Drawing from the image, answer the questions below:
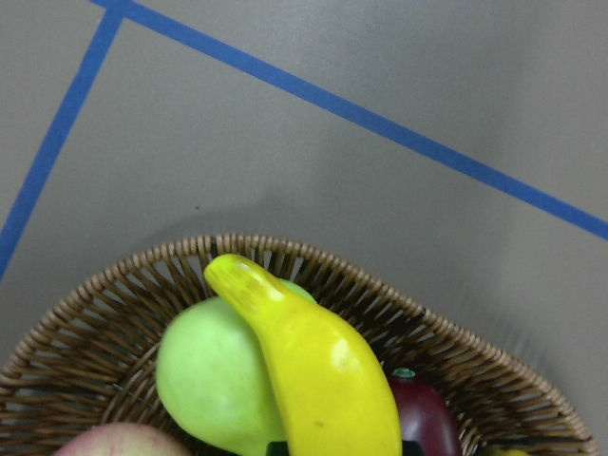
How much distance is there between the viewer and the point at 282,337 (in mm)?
143

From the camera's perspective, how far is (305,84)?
0.251 m

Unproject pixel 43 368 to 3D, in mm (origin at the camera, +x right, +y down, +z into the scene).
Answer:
(-119, 65, 199)

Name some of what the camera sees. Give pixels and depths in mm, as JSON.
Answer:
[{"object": "green apple", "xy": [204, 375], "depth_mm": 170}, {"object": "round basket", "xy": [429, 334], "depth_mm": 219}]

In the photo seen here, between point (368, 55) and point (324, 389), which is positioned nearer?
point (324, 389)

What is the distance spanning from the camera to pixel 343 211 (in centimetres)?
25.2

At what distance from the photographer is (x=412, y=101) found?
0.848 ft

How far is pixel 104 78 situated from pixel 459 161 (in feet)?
0.678

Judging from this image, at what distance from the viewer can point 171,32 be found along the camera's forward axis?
24.3 centimetres

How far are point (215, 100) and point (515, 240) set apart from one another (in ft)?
0.638

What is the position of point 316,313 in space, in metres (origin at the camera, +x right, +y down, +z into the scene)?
(0.004, 0.029, 0.147)

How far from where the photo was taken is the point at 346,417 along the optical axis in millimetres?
129

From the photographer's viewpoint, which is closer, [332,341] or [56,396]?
[332,341]

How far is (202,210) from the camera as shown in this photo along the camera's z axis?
0.243 m

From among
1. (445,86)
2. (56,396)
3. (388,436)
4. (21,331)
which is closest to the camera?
(388,436)

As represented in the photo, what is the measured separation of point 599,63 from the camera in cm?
27.3

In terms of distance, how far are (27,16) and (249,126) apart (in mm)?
132

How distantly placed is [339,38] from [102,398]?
0.232 meters
